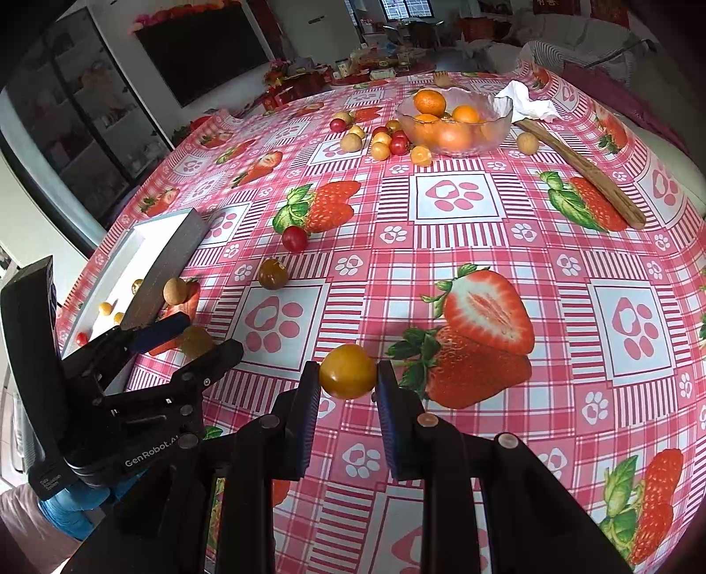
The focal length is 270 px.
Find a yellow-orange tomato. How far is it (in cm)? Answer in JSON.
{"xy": [347, 373], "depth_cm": 10.6}
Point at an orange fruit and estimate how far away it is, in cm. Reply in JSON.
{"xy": [427, 100], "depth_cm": 22.6}
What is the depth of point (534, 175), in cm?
18.7
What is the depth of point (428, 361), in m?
0.14
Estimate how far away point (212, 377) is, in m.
0.14
